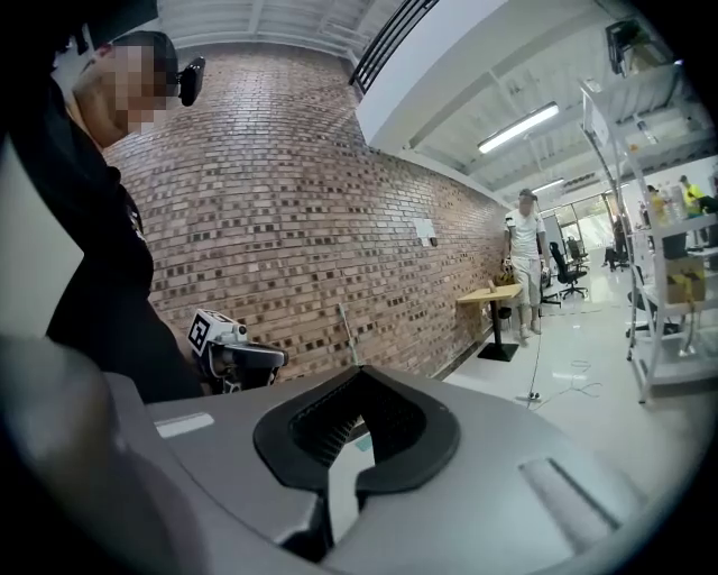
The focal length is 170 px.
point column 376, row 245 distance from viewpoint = 1.34 meters
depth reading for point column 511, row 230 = 1.72 meters
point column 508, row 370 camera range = 1.21 meters
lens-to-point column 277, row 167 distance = 1.03 meters
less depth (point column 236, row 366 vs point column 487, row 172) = Point column 236, row 366
